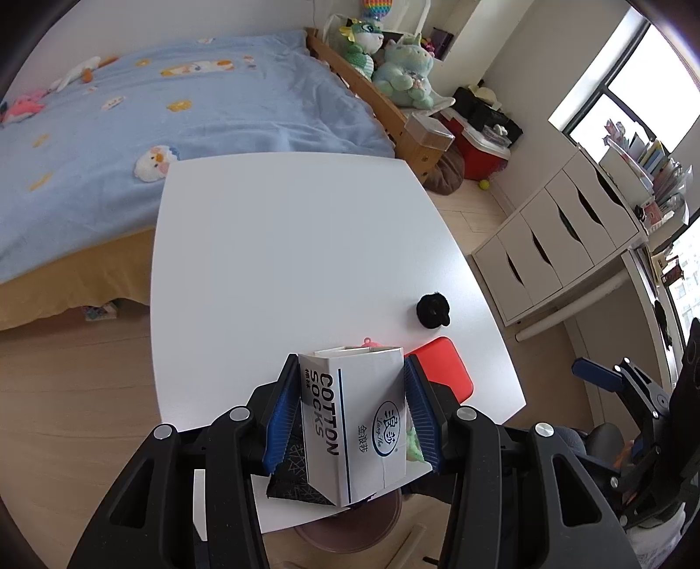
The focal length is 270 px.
(1) is point column 235, row 360 more distant from the lens than the white square table located at column 297, row 245
A. No
B. Yes
Solution: A
(2) is point column 452, row 457 more distant from the lens than point column 546, row 225
A. No
B. Yes
Solution: A
(3) is point column 508, row 95 more distant from the lens than point column 215, row 165
A. No
B. Yes
Solution: B
(4) is point column 133, row 248 more distant from the lens than point column 299, row 288
A. Yes
B. No
Solution: A
